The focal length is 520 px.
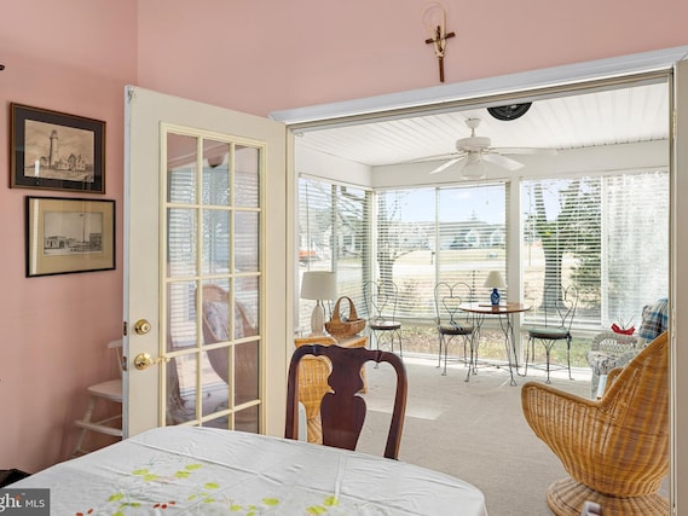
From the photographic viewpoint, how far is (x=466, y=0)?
2.30 meters

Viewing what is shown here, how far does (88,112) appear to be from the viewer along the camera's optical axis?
9.63 ft

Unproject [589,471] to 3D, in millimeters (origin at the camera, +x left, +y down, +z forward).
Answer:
(-1295, 1129, 2722)

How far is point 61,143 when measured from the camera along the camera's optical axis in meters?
2.77

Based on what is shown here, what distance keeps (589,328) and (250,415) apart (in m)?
4.83

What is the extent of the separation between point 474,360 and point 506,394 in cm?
149

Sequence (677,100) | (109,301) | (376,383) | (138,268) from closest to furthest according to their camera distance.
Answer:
1. (677,100)
2. (138,268)
3. (109,301)
4. (376,383)

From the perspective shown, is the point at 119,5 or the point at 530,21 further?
the point at 119,5

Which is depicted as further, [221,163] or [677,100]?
[221,163]

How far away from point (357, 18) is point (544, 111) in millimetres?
2554

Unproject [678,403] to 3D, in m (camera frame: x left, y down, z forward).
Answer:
(-1.22, 0.53, 1.88)

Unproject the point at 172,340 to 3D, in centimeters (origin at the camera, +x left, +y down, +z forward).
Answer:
(78, 37, 237)

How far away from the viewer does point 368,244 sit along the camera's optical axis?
7.51 meters

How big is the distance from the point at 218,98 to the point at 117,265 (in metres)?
1.14

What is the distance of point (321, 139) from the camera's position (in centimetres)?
559

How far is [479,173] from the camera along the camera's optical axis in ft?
16.2

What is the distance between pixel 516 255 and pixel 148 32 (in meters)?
4.91

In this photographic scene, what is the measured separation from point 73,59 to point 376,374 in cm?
469

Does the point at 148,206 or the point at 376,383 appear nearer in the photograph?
the point at 148,206

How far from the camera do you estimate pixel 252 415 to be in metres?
2.72

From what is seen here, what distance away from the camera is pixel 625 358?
4.46 meters

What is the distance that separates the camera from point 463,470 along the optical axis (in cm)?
345

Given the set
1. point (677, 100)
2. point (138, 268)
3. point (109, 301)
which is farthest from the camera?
point (109, 301)
